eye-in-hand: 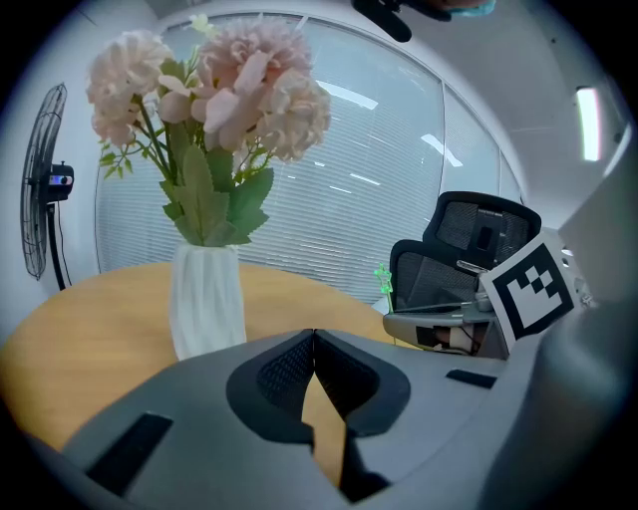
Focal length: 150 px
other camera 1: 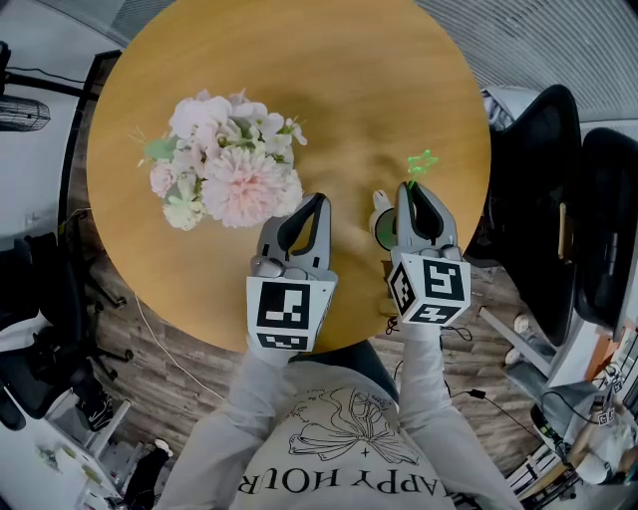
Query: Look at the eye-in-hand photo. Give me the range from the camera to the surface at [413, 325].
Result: approx. 122 mm
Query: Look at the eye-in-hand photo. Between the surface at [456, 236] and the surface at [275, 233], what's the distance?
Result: approx. 665 mm
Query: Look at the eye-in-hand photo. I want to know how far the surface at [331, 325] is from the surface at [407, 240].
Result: approx. 348 mm
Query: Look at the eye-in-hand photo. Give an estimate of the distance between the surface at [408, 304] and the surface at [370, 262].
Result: approx. 341 mm
